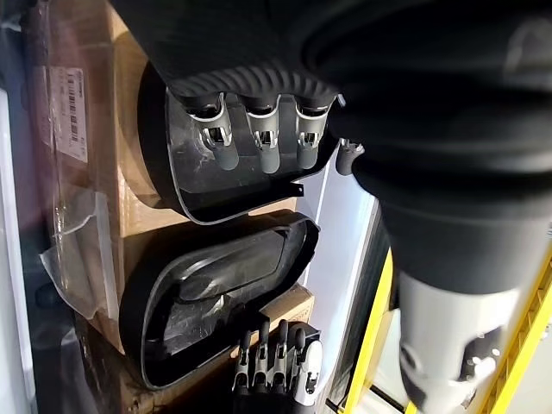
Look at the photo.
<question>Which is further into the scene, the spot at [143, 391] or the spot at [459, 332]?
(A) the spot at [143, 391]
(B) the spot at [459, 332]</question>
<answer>A</answer>
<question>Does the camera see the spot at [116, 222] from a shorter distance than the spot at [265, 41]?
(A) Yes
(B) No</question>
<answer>B</answer>
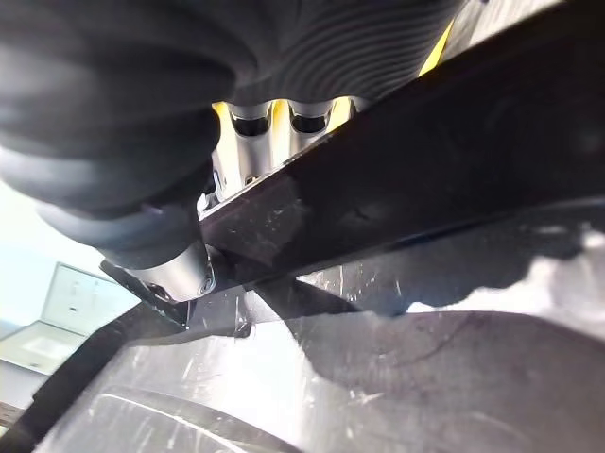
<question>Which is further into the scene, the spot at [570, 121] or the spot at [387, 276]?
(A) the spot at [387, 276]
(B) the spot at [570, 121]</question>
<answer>A</answer>
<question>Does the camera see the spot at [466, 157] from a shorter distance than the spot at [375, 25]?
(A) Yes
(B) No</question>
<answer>B</answer>
